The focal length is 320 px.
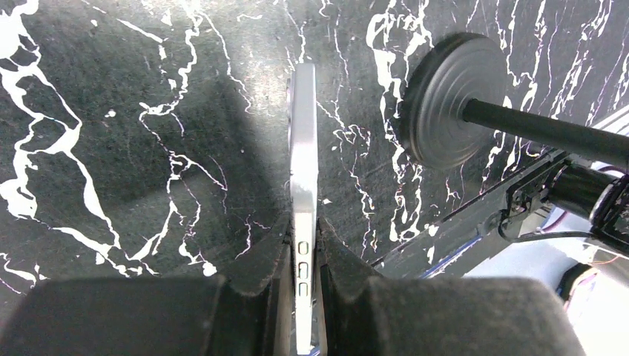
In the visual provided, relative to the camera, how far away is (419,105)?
236 mm

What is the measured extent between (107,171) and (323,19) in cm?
14.4

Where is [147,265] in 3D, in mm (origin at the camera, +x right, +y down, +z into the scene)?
(-98, 52, 194)

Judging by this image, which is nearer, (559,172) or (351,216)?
(351,216)

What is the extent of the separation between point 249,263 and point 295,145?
0.117 feet

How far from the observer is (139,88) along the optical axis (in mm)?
154

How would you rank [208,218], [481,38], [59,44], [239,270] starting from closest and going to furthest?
[239,270] → [59,44] → [208,218] → [481,38]

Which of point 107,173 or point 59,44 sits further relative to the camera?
point 107,173

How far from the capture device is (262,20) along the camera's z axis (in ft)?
0.56

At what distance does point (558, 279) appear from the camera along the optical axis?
2.275ft

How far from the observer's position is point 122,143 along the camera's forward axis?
16.0cm

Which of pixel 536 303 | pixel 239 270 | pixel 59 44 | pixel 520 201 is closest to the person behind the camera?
pixel 536 303

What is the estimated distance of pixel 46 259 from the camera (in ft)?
0.54

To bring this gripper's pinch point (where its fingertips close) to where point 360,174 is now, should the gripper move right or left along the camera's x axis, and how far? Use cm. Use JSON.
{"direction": "right", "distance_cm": 4.3}

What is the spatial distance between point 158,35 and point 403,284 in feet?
0.53

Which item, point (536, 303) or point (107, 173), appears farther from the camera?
point (107, 173)

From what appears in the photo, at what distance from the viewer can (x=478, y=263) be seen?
43.9 centimetres

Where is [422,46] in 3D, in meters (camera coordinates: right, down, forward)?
(0.082, -0.098, 0.231)

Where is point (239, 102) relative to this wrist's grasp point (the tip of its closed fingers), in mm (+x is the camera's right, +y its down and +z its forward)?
(-37, -62, 32)

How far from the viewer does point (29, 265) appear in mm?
162

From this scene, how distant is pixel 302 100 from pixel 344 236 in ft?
0.61

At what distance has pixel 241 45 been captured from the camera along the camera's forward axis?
0.555 ft

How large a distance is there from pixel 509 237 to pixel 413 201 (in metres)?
0.20

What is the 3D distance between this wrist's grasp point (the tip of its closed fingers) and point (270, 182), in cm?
7.0

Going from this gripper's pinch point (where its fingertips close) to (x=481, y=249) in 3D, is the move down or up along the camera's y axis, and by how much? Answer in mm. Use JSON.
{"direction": "down", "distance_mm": 73}

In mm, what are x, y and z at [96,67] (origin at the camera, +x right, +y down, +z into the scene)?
(-95, -51, 142)

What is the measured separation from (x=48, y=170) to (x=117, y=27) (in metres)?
0.07
